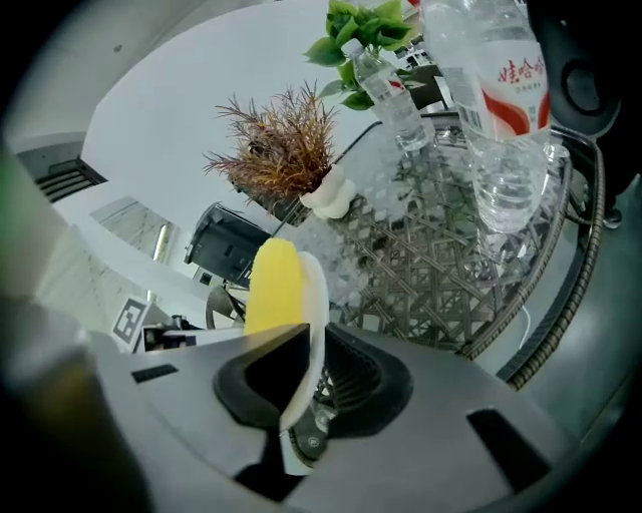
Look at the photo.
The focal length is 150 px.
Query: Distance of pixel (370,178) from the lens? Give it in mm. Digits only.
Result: 318
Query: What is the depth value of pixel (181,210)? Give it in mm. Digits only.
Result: 1446
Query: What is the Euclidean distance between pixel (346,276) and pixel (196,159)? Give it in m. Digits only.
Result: 1.940
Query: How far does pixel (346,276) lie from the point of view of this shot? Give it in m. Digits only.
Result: 0.241
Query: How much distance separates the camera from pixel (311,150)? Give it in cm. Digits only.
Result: 20.5
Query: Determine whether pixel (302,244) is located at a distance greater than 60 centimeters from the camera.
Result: No
